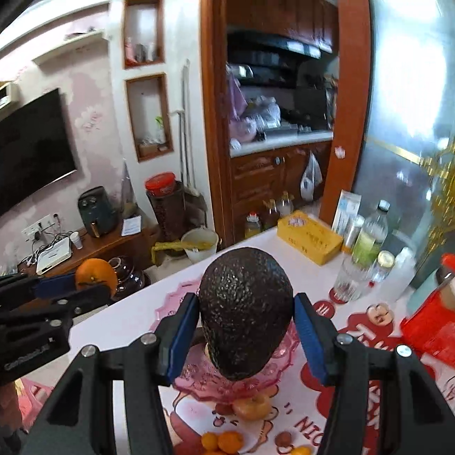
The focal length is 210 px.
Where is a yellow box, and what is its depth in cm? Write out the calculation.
Position in the image: (304, 232)
Endpoints: (282, 218), (336, 255)
Apparent size = √((336 - 282)² + (255 - 218)²) = 65 px
Physical size ≈ 19.5 cm
Depth = focal length × physical size / apparent size = 210 × 19.5 / 65 = 63.0 cm
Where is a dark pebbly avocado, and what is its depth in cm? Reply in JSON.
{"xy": [245, 294], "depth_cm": 10.6}
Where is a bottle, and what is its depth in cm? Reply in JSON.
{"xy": [374, 231], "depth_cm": 47.1}
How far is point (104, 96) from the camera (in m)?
0.94
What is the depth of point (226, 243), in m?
1.55
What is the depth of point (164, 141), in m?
1.38
